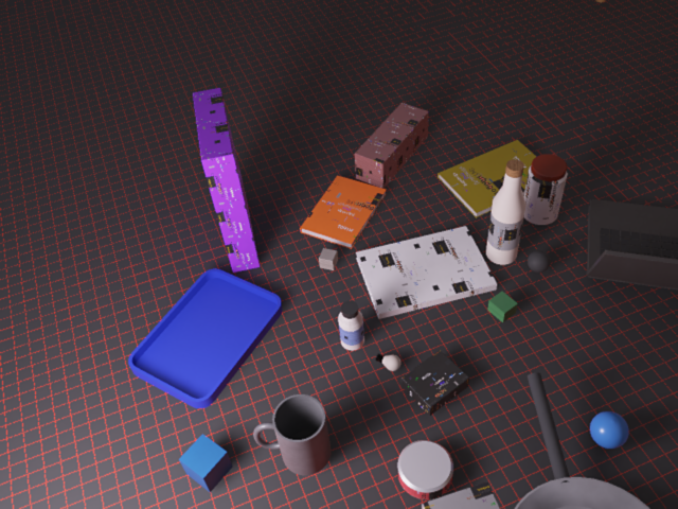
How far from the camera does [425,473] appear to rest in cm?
106.9

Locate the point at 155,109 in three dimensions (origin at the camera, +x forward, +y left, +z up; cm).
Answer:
(179.3, 46.9, 36.9)

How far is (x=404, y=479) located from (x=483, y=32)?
4.311ft

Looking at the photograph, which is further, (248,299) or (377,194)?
(377,194)

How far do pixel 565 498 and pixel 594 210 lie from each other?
627 mm

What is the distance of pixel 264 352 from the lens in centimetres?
127.8

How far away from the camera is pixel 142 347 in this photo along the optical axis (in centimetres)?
128.1

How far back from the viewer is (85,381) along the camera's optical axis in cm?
126.3

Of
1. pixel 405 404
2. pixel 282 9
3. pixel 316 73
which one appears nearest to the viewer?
pixel 405 404

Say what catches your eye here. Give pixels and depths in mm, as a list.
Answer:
- bottle (506, 216): 1278 mm
- block (328, 259): 1378 mm
- bulb (389, 362): 1216 mm
- book (343, 211): 1483 mm

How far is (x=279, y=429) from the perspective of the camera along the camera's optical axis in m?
1.098

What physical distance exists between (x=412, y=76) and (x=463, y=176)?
41.0 cm

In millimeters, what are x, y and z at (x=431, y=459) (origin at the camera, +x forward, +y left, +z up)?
(1083, -143, -316)

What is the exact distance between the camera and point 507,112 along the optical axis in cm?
168.6

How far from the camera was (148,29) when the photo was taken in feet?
6.754

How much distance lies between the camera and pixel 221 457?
109.1 centimetres

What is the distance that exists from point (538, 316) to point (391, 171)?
46.2 centimetres

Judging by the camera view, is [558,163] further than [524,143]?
No
